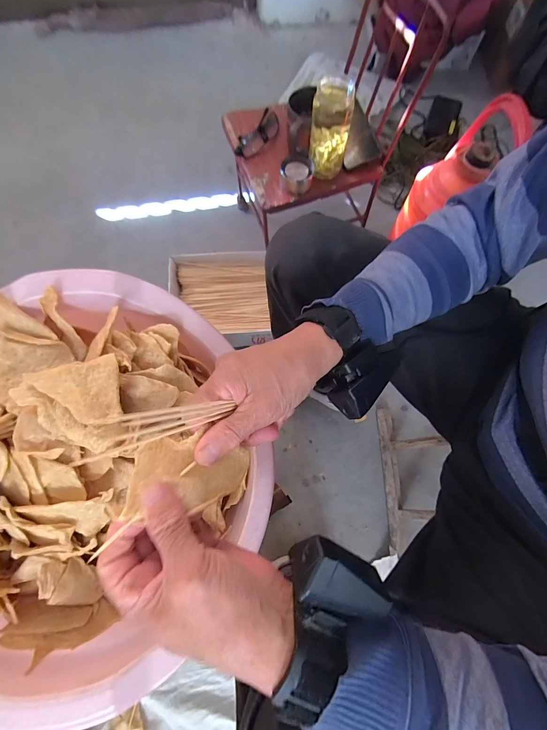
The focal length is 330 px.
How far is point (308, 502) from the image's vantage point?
27.91 inches

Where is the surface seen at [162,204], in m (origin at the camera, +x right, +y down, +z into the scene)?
(-0.304, -0.440, 0.925)

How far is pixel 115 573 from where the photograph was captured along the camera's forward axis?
209 mm

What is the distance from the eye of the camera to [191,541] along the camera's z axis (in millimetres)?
204

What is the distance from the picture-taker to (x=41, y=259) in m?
0.90

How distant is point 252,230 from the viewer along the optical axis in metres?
0.95

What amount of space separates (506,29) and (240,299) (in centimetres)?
137.2

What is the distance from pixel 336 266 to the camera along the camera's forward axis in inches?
14.58

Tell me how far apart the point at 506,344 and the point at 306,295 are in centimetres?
22.8

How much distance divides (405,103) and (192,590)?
55.10 inches

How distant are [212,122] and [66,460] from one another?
1.19 m

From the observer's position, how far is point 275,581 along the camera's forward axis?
0.22 m

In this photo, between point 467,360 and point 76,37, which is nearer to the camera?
point 467,360

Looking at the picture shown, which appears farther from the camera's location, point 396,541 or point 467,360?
point 396,541

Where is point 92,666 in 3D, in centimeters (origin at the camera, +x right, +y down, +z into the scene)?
(-15.6, 26.0, 28.4)

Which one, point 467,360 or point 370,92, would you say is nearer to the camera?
point 467,360

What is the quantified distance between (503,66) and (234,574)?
182.4 centimetres

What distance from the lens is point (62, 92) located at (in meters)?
0.97

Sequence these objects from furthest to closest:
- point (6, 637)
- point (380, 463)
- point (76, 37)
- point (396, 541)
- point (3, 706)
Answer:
point (76, 37) → point (380, 463) → point (396, 541) → point (6, 637) → point (3, 706)

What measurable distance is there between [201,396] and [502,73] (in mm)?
1748

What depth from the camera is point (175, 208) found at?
3.129 feet

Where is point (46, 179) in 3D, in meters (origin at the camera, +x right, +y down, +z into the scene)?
(-0.618, -0.507, 0.923)

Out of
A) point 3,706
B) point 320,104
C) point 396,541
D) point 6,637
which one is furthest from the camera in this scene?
point 396,541
